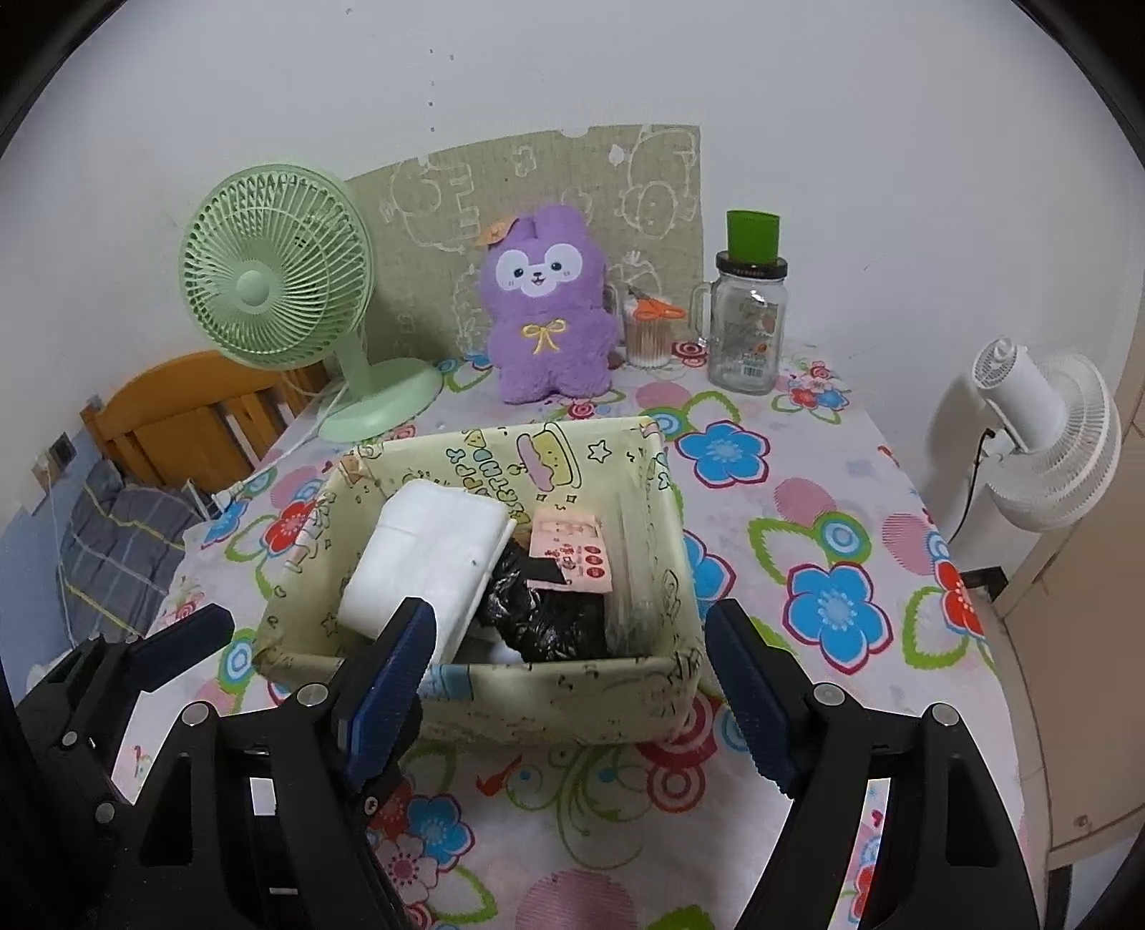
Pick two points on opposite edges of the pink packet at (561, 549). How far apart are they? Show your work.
True span: about 3.9 cm
Opposite edges: (529, 547), (607, 553)
Span in the image = sqrt((607 - 529)^2 + (553 - 547)^2) = 78 px
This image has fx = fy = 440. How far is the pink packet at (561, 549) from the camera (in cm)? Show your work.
Depth = focal length * true span / span in the image = 440 * 3.9 / 78 = 22.0 cm
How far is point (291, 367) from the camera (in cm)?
37.9
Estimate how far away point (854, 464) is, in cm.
33.2
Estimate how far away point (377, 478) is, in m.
0.271
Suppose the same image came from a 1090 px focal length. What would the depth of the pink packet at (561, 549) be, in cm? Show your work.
Depth = focal length * true span / span in the image = 1090 * 3.9 / 78 = 54.5 cm
